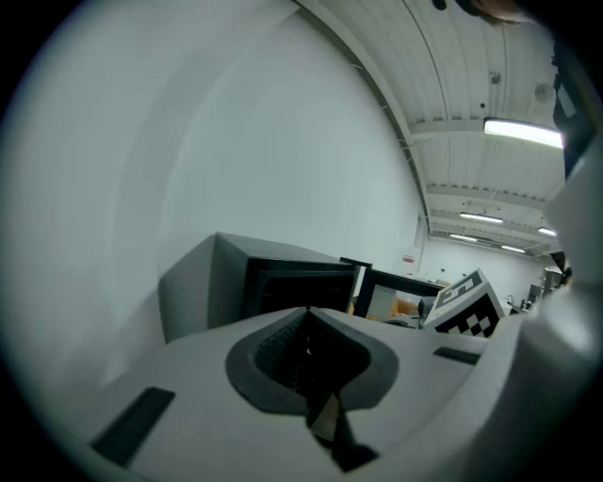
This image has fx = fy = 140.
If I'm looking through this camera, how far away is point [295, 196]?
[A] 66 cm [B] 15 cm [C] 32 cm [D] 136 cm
[A] 66 cm
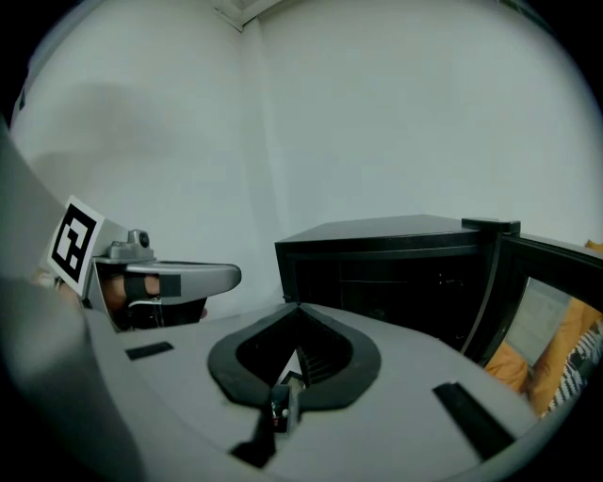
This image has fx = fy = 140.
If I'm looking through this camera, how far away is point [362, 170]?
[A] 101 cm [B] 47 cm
[B] 47 cm
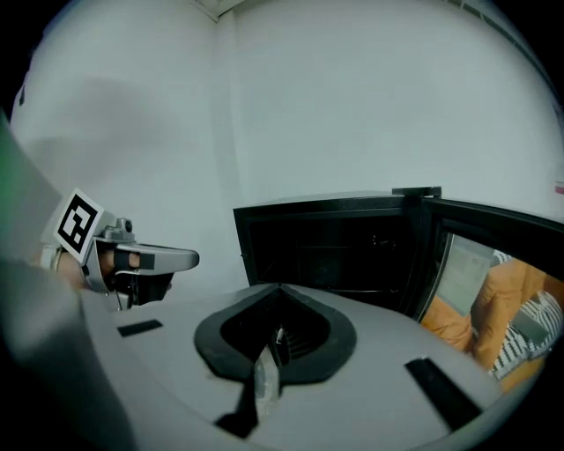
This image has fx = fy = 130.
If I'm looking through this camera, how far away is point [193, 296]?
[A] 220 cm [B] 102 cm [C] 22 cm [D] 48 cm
[D] 48 cm
